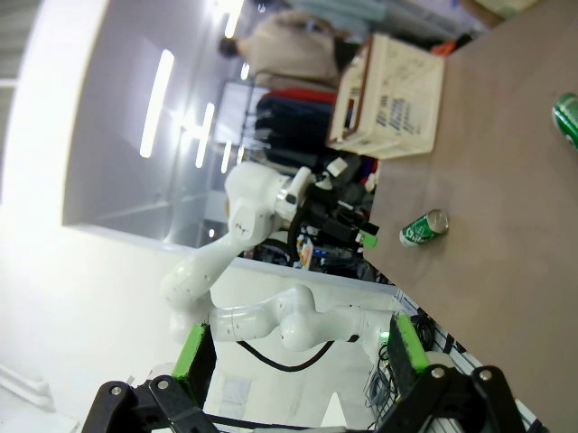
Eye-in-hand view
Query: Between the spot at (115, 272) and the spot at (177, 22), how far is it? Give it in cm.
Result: 229.0 cm
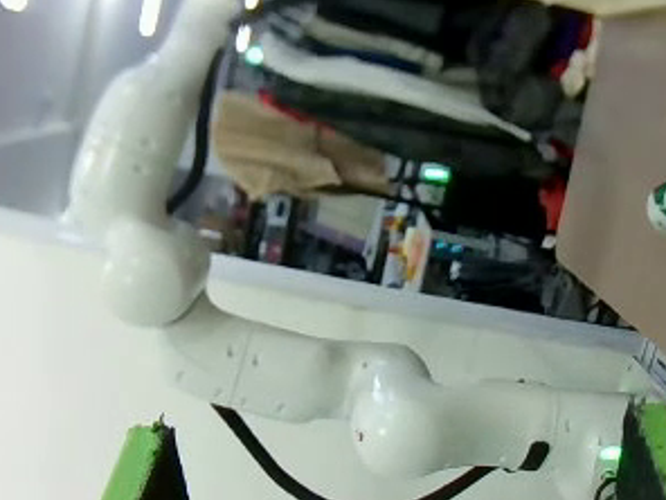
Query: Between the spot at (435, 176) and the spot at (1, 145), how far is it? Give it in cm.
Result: 145.5 cm
